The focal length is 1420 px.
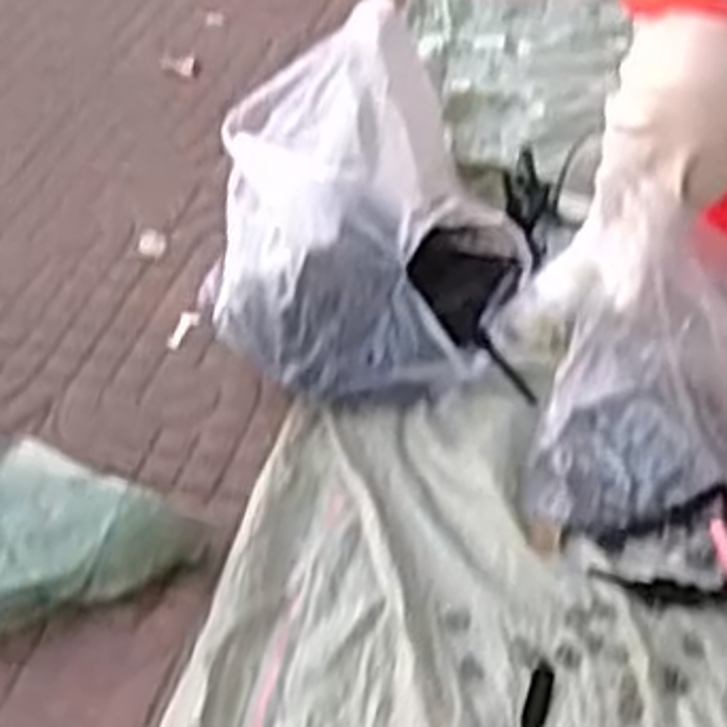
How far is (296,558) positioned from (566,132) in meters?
0.790

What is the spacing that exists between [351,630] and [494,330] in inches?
14.76

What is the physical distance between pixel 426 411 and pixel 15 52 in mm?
1116

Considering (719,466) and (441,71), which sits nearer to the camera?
(719,466)

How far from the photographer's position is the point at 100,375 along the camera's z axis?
153.2 centimetres

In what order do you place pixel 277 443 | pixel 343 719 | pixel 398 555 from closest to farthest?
pixel 343 719 → pixel 398 555 → pixel 277 443

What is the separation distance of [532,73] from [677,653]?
3.340 feet

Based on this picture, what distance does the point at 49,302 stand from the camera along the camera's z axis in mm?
1639

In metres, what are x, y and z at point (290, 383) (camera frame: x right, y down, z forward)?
(-0.072, 0.019, 1.393)

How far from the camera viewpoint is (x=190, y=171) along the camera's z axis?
1844 mm

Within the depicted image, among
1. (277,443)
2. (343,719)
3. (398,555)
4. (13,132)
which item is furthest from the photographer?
(13,132)

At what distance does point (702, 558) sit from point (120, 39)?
4.425 ft

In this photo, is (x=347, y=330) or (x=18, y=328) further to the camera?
(x=18, y=328)

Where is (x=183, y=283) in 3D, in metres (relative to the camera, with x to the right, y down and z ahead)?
(-0.208, -0.093, 1.644)

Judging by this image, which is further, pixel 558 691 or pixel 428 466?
pixel 428 466

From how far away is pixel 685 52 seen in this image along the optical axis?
112.3 cm

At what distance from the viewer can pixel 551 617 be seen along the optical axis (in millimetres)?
1207

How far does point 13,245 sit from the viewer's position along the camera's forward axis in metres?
1.743

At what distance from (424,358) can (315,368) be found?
0.360 ft

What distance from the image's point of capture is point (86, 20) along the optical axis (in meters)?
2.264

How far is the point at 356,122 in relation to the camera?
1.509 meters

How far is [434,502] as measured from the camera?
1.313m

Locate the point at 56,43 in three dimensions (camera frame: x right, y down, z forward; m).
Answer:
(-0.483, -0.502, 2.193)
